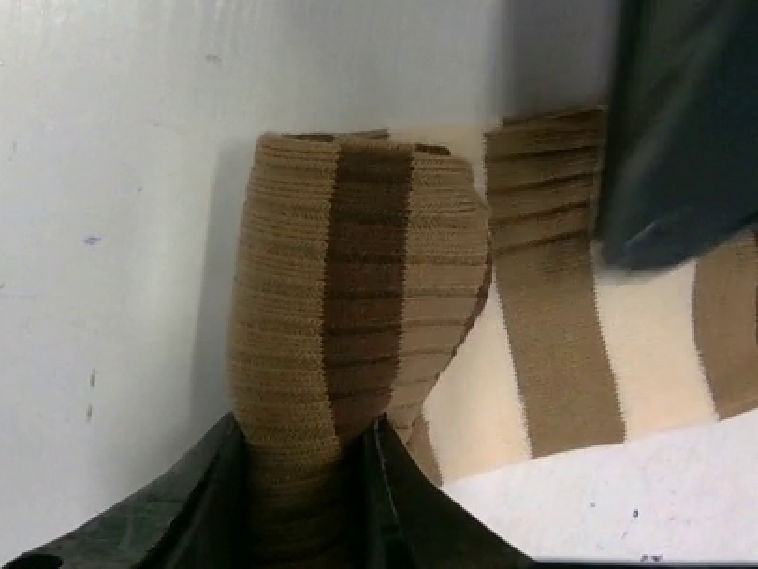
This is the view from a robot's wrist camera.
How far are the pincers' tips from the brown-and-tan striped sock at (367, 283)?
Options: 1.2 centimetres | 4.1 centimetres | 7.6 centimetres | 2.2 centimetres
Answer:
4.1 centimetres
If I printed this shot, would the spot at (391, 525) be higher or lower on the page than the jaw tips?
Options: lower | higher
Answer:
lower
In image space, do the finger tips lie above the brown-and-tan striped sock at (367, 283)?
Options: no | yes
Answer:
no
